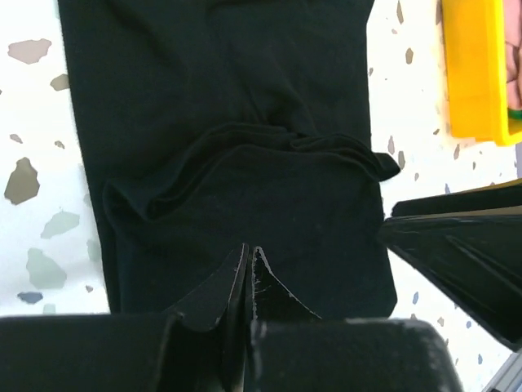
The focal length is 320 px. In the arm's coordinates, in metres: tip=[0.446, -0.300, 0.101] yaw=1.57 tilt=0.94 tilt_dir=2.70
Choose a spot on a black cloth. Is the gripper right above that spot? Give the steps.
Black cloth: at (222, 113)
Going straight down, the gripper lands at: (196, 233)
Gap right in the picture: about 0.020 m
Gap up in the picture: about 0.082 m
Picture right, in the arm's axes = (cos(yaw), sin(yaw)) = (cos(1.57), sin(1.57)) = (0.001, 1.000)
Picture up, in the arm's axes = (-sin(yaw), cos(yaw)) = (-1.000, 0.001)
Move = gap right * picture right + gap up * picture up = 0.020 * (0.001, 1.000) + 0.082 * (-1.000, 0.001) = (-0.082, 0.020) m
New position = tip + move = (0.446, -0.300) + (-0.082, 0.020) = (0.364, -0.280) m
Distance to move = sqrt((-0.082)^2 + 0.020^2) = 0.084 m
Lined up (within 0.02 m)? 0.084 >= 0.02, so no
